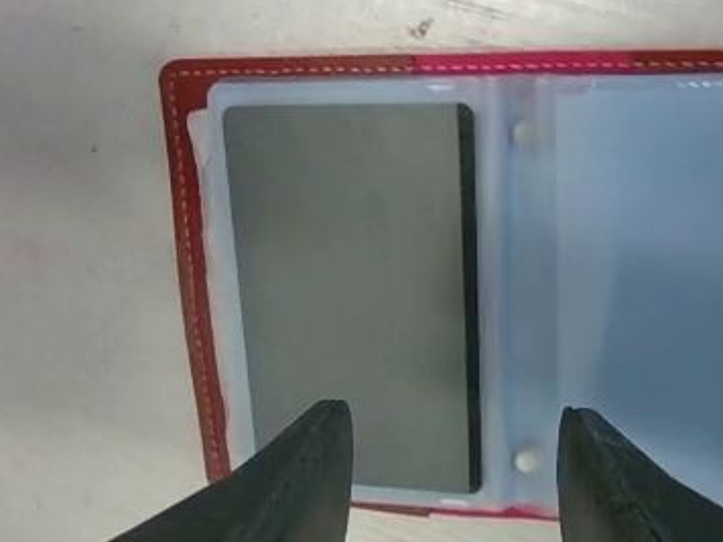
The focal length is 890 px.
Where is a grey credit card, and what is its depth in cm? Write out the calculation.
Location: (352, 173)
Edge pixels: (347, 105), (357, 481)
Apparent size = sqrt((357 - 347)^2 + (481 - 105)^2) = 376 px
Real size ≈ 8.3 cm
Distance from the camera = focal length * real size / apparent size = 890 * 8.3 / 376 = 19.6 cm
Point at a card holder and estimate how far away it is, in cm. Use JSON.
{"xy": [705, 293], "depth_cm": 17.9}
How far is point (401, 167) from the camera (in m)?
0.185
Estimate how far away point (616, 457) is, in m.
0.112
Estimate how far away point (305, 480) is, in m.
0.106
